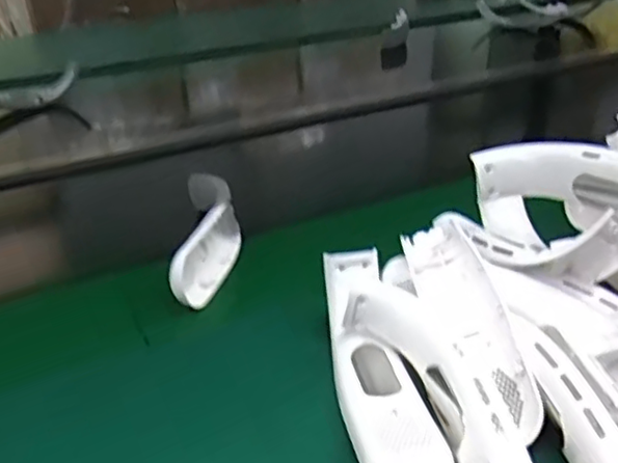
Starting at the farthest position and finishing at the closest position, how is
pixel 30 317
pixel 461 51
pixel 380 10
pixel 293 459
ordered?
pixel 380 10
pixel 461 51
pixel 30 317
pixel 293 459

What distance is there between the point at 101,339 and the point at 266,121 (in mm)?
1744

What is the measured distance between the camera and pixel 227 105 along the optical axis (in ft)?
6.865

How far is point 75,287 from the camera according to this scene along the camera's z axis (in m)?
0.628

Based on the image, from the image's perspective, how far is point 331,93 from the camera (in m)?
2.161

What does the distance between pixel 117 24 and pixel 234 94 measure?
0.411 m

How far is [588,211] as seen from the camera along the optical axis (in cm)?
51.6

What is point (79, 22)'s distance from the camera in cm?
174.8

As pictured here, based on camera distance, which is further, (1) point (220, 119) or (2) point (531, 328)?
(1) point (220, 119)

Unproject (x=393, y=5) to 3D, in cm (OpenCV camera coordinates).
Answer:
(26.5, -71.2, 214.5)

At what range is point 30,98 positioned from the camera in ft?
3.534

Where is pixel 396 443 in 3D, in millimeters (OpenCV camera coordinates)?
(50, 121, 387)

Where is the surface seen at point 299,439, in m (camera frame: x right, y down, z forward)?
(-0.006, 0.133, 0.435)

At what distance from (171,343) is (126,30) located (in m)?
1.388

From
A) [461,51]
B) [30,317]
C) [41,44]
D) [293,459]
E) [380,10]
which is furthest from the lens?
[380,10]

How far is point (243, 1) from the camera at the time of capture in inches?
76.54

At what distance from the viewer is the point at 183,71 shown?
1.911 m

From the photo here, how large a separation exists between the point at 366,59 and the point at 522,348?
1738 millimetres

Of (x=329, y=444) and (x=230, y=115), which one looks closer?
(x=329, y=444)

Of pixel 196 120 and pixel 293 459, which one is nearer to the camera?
pixel 293 459

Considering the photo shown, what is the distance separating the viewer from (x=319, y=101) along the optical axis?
2.183 m

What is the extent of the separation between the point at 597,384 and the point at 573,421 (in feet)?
0.083
